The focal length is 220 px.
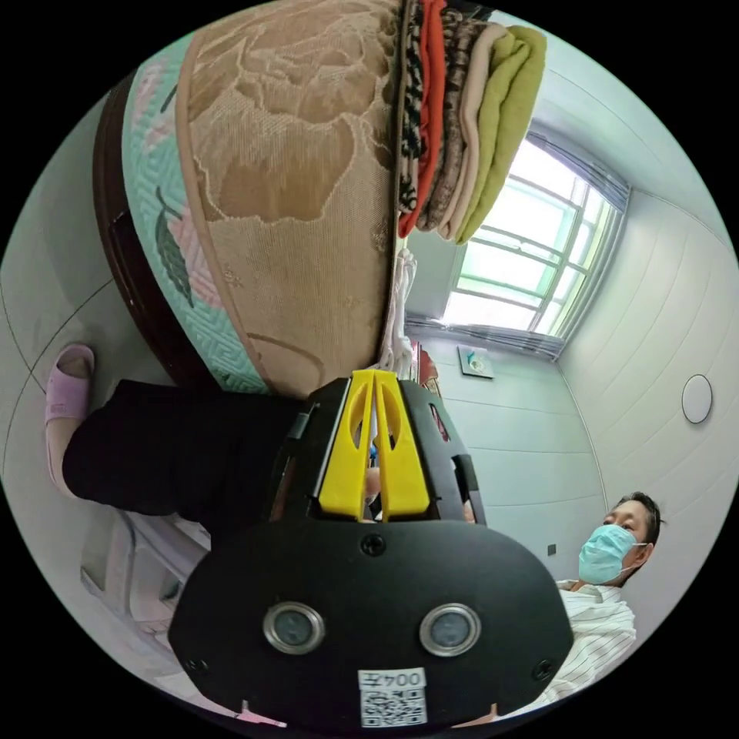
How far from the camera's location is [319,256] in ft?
0.635

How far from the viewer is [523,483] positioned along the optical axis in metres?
2.252

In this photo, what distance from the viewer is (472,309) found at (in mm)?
3527

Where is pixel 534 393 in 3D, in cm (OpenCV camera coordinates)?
(284.0, 28.5, 316.8)

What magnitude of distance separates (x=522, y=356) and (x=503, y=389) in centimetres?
114.5

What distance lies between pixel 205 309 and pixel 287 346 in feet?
0.381

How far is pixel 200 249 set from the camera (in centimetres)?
15.1

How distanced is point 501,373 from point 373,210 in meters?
3.953

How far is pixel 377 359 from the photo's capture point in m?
0.339

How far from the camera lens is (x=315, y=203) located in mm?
150

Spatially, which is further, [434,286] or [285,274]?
[434,286]

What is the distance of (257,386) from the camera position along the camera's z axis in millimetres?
331

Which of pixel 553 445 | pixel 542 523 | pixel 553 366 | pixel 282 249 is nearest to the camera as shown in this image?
pixel 282 249

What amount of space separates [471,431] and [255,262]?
3.061 metres

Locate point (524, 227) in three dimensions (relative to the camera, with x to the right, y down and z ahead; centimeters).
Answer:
(227.4, -222.2, 229.2)

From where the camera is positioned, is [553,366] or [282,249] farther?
[553,366]

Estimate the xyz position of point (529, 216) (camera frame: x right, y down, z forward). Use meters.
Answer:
(2.309, -2.347, 2.150)

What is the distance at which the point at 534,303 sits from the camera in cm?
314.0

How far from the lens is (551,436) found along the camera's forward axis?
2.656m

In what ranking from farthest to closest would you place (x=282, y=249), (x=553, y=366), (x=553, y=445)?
(x=553, y=366), (x=553, y=445), (x=282, y=249)

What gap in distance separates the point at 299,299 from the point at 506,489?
3061 millimetres

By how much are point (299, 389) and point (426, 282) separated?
3.342 metres

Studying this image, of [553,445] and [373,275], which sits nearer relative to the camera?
[373,275]
